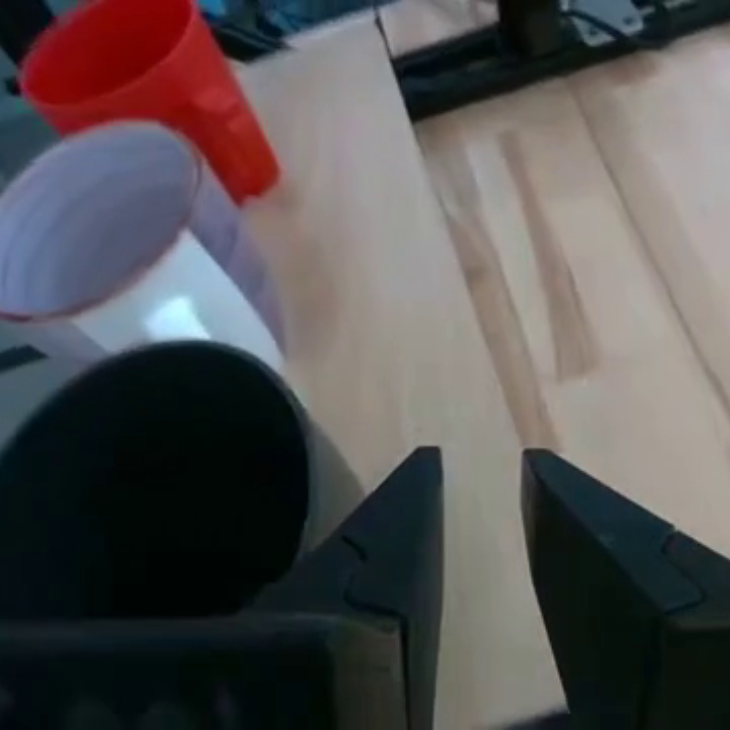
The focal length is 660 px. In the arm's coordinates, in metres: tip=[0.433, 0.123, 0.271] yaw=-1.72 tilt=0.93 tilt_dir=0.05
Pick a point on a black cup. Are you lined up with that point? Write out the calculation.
Black cup: at (136, 497)
Going straight down, the gripper lands at: (591, 668)
Offset right in the picture ≈ -0.092 m
Offset up in the picture ≈ 0.013 m
Picture right, in the arm's axes = (cos(yaw), sin(yaw)) = (cos(-1.72), sin(-1.72)) = (-0.149, -0.989)
Picture up, in the arm's axes = (-sin(yaw), cos(yaw)) = (0.989, -0.149)
Move = offset right * picture right + offset up * picture up = -0.092 * (-0.149, -0.989) + 0.013 * (0.989, -0.149) = (0.027, 0.089) m
Goal = tip + move = (0.433, 0.123) + (0.027, 0.089) = (0.460, 0.212) m
Distance to move = sqrt(0.027^2 + 0.089^2) = 0.093 m
Lined up (within 0.02 m)? 0.093 >= 0.02, so no
